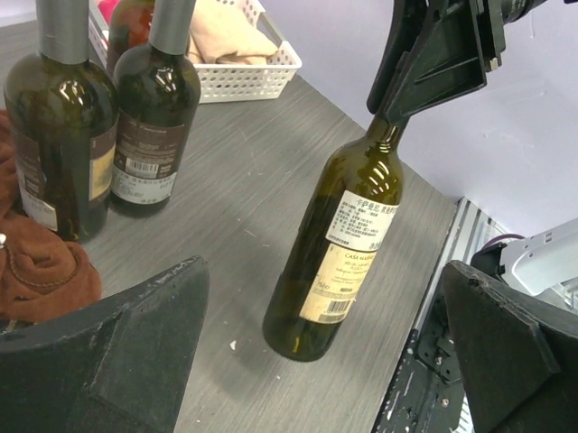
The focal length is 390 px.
Which vertical edge of the picture, left or right, is nearest to the wine bottle at column 157, row 81? Answer: left
If you had to nudge the wine bottle at column 157, row 81 out of the gripper's reach, which direction, left or right, in the camera frame would you nudge it? Answer: left
